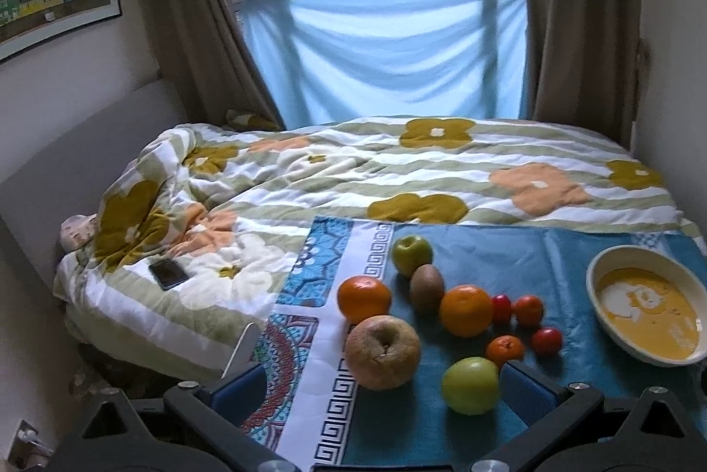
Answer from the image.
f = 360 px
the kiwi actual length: 0.058 m
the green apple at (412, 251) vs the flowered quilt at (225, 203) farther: the flowered quilt
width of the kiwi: 0.040 m
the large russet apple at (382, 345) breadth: 0.071 m
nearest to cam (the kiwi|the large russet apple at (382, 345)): the large russet apple
